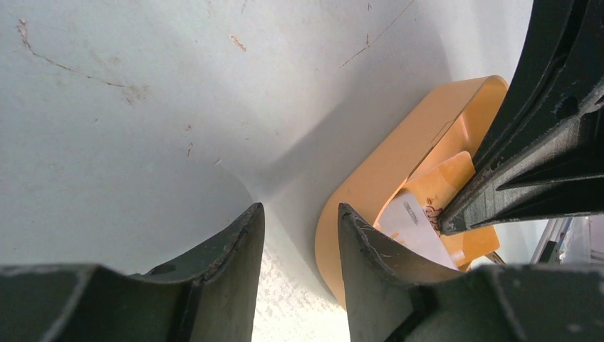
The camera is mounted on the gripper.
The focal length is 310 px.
Which is nearer to us in this shot, the white card at (413,226) or the spot at pixel (374,309)?
a: the spot at pixel (374,309) b: the white card at (413,226)
a
i need the depth for the spot at pixel (58,328)
Give it in cm. A rough figure will do.
3 cm
What's the range from the camera to the spot at pixel (590,95)?
a: 6 cm b: 22 cm c: 12 cm d: 3 cm
c
depth of the spot at pixel (330,103)
a: 2 cm b: 17 cm c: 8 cm d: 4 cm
b
Let me know the depth of the spot at pixel (144,57).
a: 12 cm b: 20 cm
a
how far is the spot at pixel (144,57) from the white card at (413,226) in real life
a: 8 cm b: 15 cm
b
What distance separates the spot at pixel (584,198) from the camera?
a: 15 cm b: 10 cm c: 22 cm d: 7 cm
a
What's the straight distance from the spot at pixel (584,198) over to the spot at pixel (374,309)?
a: 3 cm b: 2 cm c: 15 cm d: 7 cm
c
